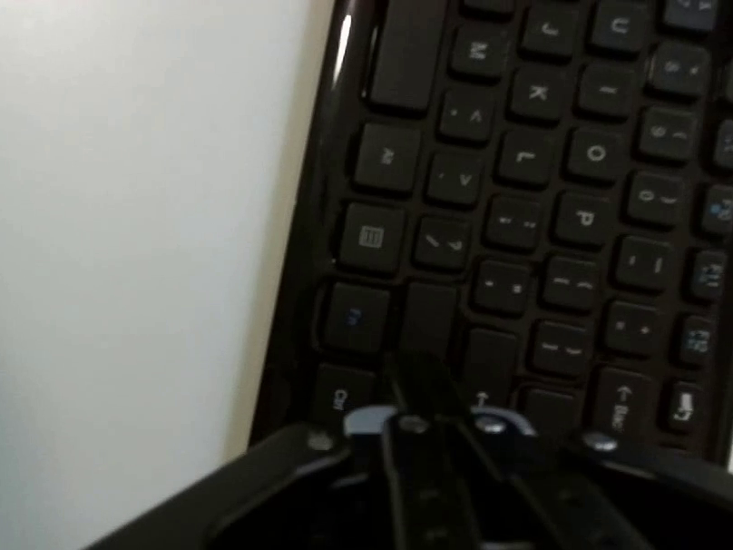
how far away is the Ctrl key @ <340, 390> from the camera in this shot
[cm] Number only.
19.2

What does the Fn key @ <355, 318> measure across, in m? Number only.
0.017

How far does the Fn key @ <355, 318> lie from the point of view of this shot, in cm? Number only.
19.2

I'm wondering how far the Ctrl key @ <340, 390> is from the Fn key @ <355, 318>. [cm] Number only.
2.1

